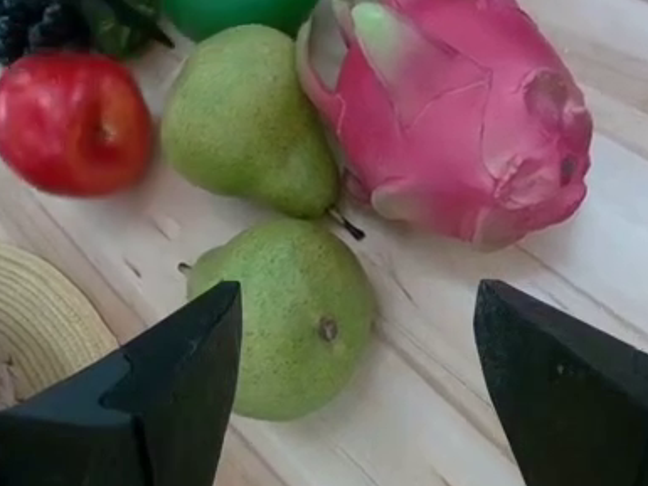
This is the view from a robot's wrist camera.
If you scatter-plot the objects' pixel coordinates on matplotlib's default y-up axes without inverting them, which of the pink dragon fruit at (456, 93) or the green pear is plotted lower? The pink dragon fruit.
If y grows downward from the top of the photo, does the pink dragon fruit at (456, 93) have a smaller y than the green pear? Yes.
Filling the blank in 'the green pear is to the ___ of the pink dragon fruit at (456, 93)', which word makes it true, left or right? Left.
